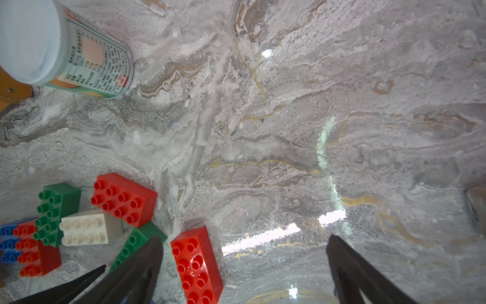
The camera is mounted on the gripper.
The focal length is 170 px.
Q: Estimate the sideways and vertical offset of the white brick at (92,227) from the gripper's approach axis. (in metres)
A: 0.170 m left / 0.070 m down.
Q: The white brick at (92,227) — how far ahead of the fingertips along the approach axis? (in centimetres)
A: ~7.0 cm.
